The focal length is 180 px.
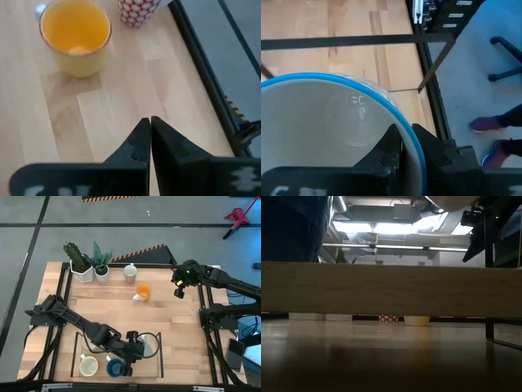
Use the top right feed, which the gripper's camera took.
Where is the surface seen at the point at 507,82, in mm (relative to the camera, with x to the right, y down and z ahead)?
(926, -124, 1419)

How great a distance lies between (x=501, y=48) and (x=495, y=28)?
0.773 feet

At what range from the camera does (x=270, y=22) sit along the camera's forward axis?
38.0 cm

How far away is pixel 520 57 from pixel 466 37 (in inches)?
17.45

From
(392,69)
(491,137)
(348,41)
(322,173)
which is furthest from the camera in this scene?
(491,137)

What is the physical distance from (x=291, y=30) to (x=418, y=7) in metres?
0.291

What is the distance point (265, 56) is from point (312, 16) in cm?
13.8

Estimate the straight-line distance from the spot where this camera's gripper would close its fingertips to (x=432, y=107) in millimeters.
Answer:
260

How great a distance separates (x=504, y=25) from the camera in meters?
1.683

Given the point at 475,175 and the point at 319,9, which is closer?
the point at 475,175

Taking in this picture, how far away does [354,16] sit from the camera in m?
0.420

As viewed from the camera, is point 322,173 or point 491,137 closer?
point 322,173

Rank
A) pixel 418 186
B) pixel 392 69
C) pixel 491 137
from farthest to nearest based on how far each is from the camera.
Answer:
1. pixel 491 137
2. pixel 392 69
3. pixel 418 186

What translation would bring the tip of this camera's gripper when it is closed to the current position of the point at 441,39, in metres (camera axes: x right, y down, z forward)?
(0.046, -0.085, 0.084)

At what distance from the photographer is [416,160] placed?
7.5 centimetres

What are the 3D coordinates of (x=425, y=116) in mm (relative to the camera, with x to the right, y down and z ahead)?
(67, 36, 350)

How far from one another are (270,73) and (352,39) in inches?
4.18

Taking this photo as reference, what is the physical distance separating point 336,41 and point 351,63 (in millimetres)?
209

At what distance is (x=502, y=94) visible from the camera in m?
1.367

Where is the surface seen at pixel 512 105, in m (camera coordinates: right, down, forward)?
(0.926, 0.056, 1.347)

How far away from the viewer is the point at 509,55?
1535 mm

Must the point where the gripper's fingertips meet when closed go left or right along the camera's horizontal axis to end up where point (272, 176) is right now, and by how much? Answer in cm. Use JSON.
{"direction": "left", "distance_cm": 3.2}

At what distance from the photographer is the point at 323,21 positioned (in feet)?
1.319

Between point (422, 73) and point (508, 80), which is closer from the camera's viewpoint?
point (422, 73)

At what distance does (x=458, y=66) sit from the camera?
141.1 centimetres

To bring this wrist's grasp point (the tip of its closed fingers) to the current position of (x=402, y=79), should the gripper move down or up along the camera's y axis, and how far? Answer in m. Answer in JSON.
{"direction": "up", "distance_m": 0.060}

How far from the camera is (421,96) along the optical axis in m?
0.366
